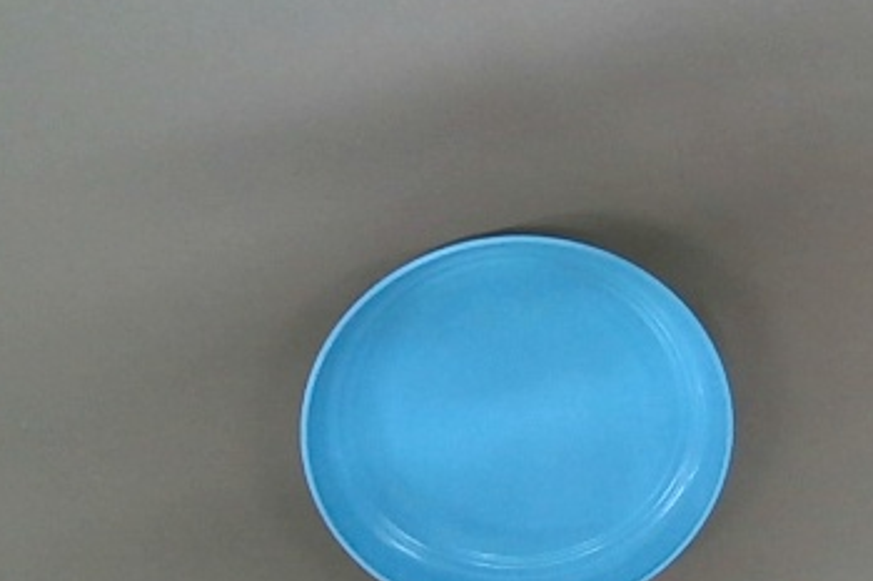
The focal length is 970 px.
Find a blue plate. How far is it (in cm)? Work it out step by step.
Location: (517, 405)
Opposite edges: (303, 427), (732, 427)
Apparent size = 732 - 303 = 429 px
Actual size ≈ 19.7 cm
Distance from the camera = focal length * actual size / apparent size = 970 * 19.7 / 429 = 44.5 cm
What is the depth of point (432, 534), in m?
0.473
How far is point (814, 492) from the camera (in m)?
0.492
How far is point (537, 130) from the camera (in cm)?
42.7
